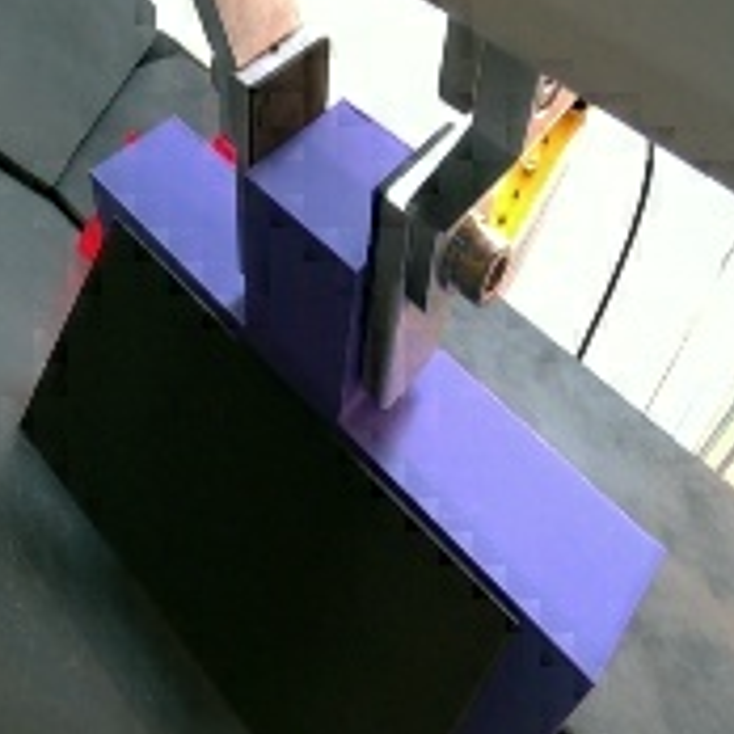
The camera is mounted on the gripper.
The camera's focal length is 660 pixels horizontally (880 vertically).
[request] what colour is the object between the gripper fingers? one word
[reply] Purple
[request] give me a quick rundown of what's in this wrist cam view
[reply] Two gripper fingers come in from the top, one on each side of the raised part of a blocky object with a large black face. The object is over a dark grey surface, with small bits of red showing behind it. There's a bright white area with a thin black cable in the upper right.
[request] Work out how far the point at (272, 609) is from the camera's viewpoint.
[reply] 13.8 cm
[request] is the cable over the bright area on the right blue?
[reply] No, the cable there is black.
